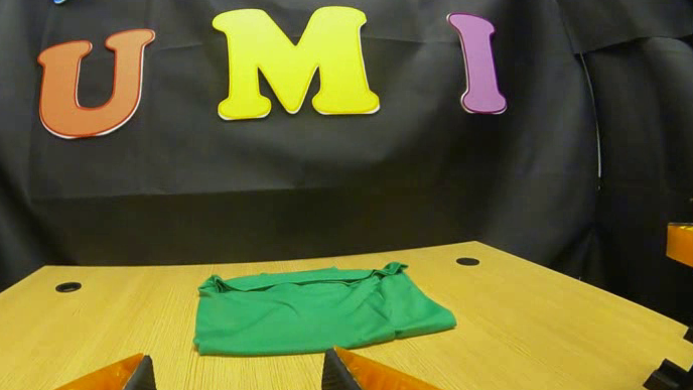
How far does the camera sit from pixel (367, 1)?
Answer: About 645 millimeters.
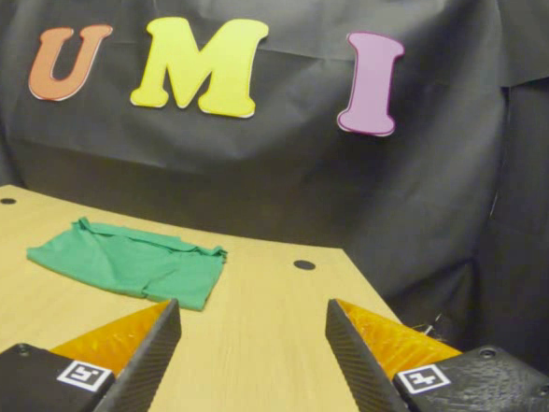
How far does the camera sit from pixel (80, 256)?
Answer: About 492 millimeters.
